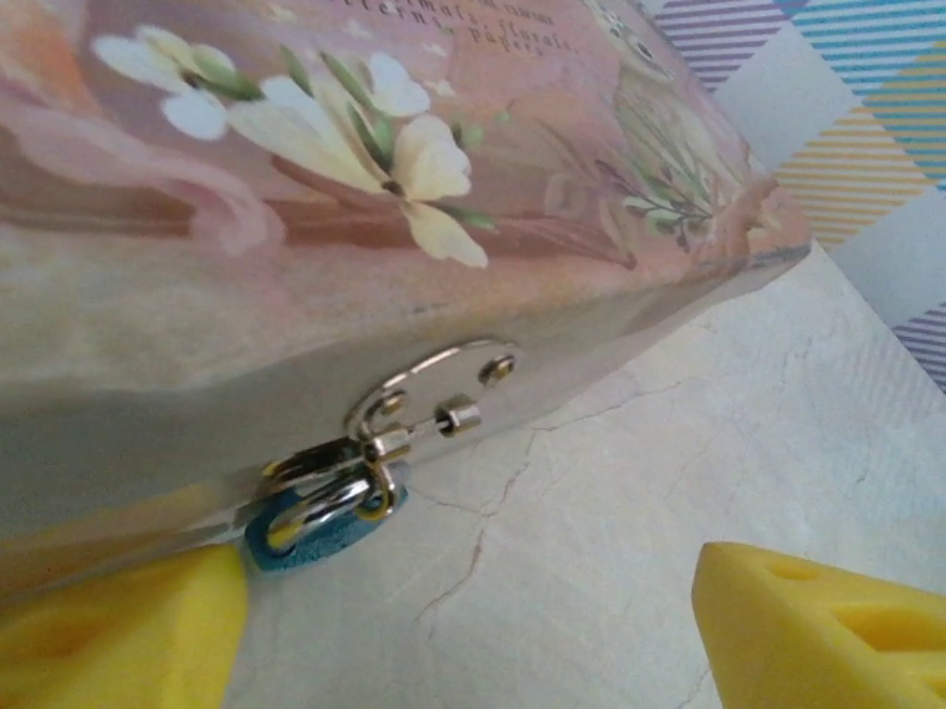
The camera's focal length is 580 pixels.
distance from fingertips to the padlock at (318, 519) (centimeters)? ~3 cm.
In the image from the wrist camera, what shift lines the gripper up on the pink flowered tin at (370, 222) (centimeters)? 1 cm to the left, 6 cm up.
